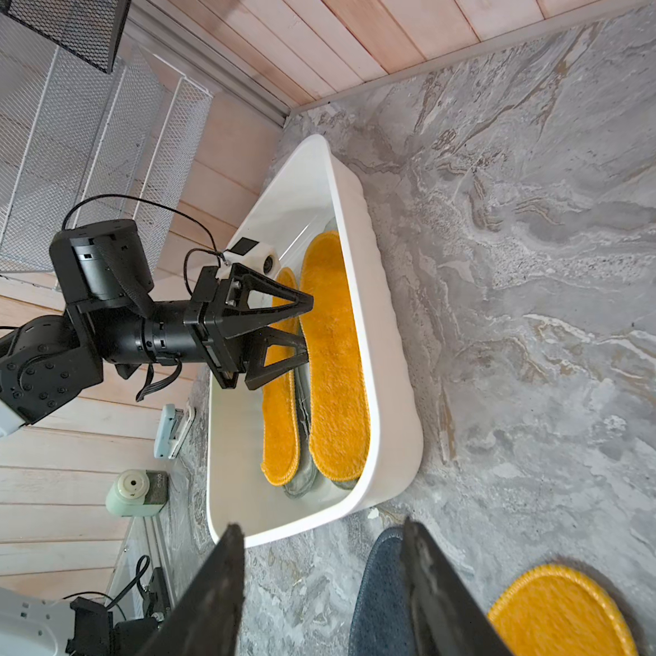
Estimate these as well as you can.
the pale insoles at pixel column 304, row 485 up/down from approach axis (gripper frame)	down 194 millimetres
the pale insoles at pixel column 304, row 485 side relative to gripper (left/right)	left
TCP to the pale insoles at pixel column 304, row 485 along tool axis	197 millimetres
